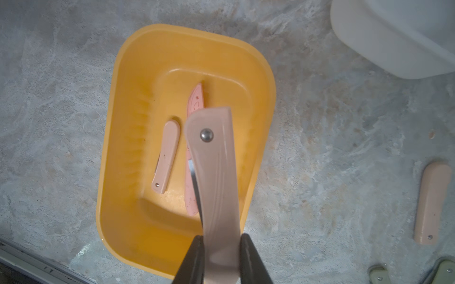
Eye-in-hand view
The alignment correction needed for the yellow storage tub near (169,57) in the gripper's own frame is 6.5 cm left and 9.4 cm up.
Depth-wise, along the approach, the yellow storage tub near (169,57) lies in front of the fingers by 15.7 cm.
